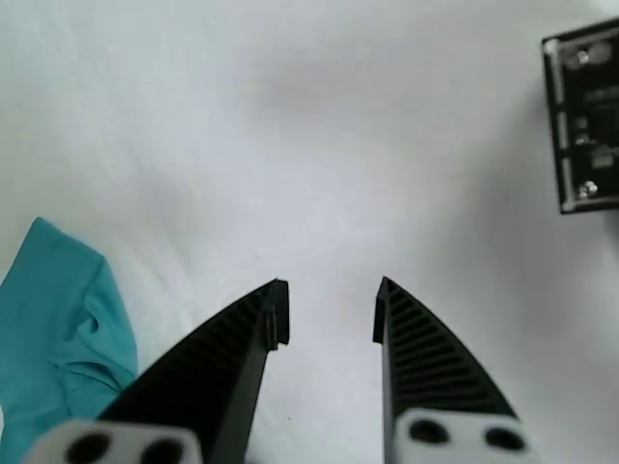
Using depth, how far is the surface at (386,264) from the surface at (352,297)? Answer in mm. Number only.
25

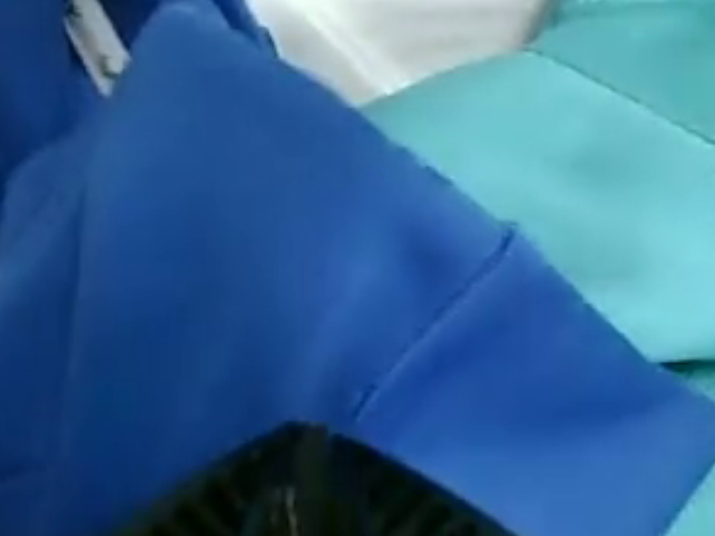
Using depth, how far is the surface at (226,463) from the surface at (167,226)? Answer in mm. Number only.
32

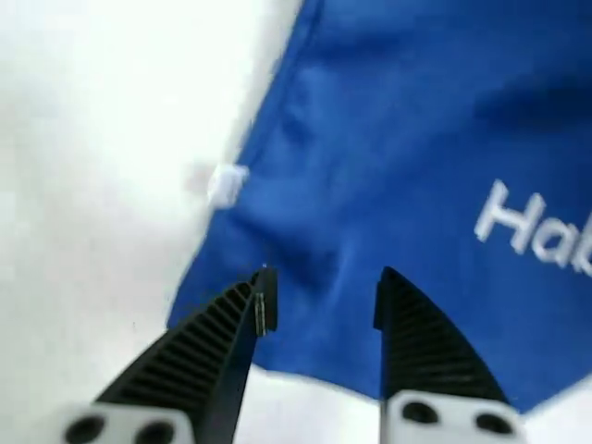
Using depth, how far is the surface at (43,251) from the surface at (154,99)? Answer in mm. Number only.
75

